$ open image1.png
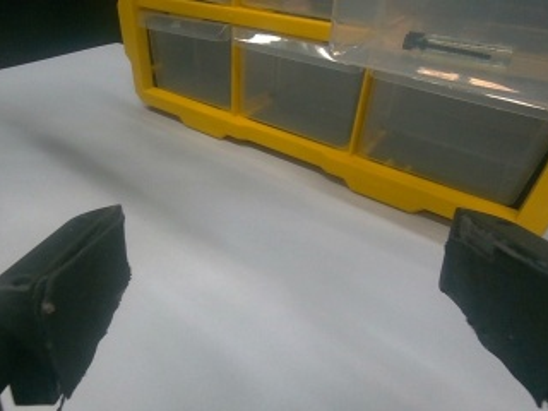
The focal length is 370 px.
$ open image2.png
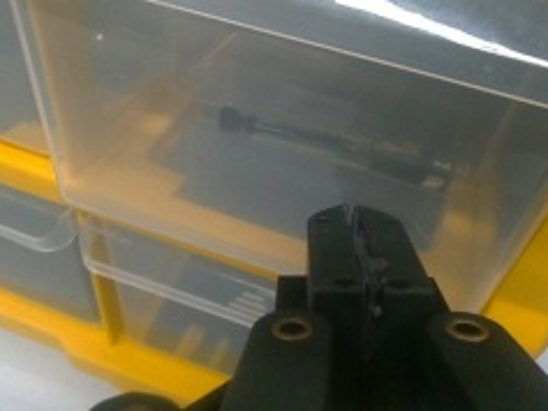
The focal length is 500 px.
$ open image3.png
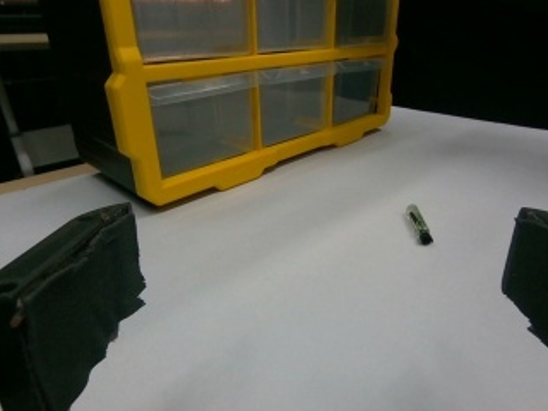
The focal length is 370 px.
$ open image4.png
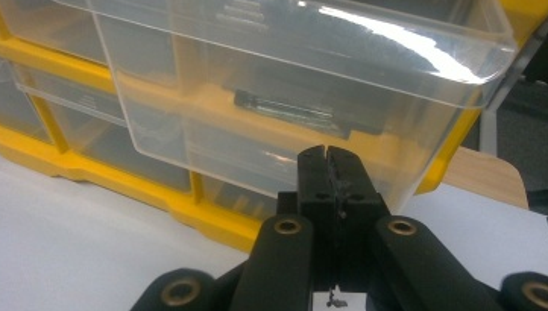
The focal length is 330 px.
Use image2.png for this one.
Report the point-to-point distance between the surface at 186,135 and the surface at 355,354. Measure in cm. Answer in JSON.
{"estimate_cm": 5.7}

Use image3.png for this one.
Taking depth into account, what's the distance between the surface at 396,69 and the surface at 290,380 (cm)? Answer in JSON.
{"estimate_cm": 69.4}

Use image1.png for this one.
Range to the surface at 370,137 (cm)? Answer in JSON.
{"estimate_cm": 29.3}

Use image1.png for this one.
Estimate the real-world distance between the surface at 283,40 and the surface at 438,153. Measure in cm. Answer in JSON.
{"estimate_cm": 14.2}

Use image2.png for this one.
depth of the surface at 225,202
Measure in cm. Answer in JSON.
{"estimate_cm": 13.4}

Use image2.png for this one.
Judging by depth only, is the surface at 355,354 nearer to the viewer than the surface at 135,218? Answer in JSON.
{"estimate": true}

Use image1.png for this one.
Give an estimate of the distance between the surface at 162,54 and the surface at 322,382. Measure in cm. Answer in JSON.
{"estimate_cm": 34.1}

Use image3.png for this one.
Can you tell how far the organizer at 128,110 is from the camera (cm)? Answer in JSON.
{"estimate_cm": 28.0}

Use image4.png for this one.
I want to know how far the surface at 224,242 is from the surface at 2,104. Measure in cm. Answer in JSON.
{"estimate_cm": 20.0}

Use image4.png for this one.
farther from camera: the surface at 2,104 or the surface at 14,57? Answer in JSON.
{"estimate": "surface at 2,104"}

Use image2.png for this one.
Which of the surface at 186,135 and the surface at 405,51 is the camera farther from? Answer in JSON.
{"estimate": "surface at 186,135"}

